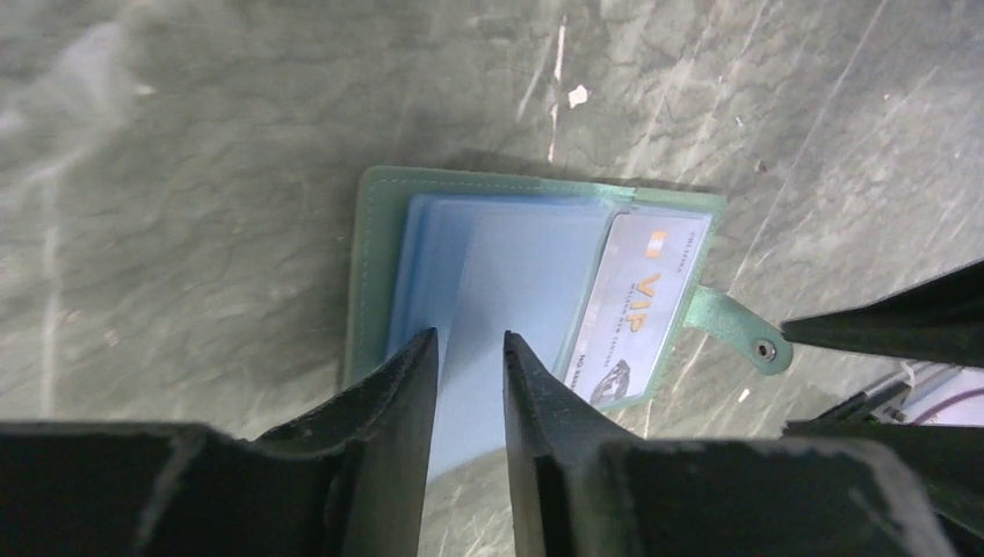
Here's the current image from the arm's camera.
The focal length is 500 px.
What is the projected distance from the fingertips to the whitish-grey credit card along the approach direction? (in millimeters) Digits only.
55
how much do we shift the wrist sideways to center the fingers on the whitish-grey credit card
(in millimeters) Digits only. Use signs: + is left.
-69
